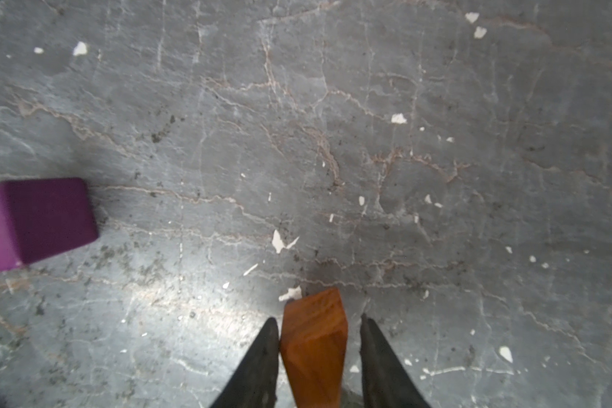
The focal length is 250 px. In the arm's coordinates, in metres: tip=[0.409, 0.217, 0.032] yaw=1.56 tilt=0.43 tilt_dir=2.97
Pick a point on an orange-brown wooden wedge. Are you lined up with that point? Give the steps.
Orange-brown wooden wedge: at (316, 388)
Where the gripper would land: (325, 329)
Offset right in the image ~ -0.004 m
Offset up in the image ~ -0.012 m
Image right, in the arm's axes = (cos(yaw), sin(yaw)) = (cos(1.56), sin(1.56)) = (0.011, 1.000)
Image up, in the arm's axes = (-sin(yaw), cos(yaw)) = (-1.000, 0.011)
Move = offset right * image right + offset up * image up = -0.004 * (0.011, 1.000) + (-0.012) * (-1.000, 0.011) = (0.012, -0.004) m
Goal = tip + move = (0.409, 0.217) + (0.012, -0.004) = (0.421, 0.213) m
Length of the move = sqrt(0.012**2 + (-0.004)**2) = 0.013 m
Lined up (within 0.02 m)? 0.013 < 0.02, so yes
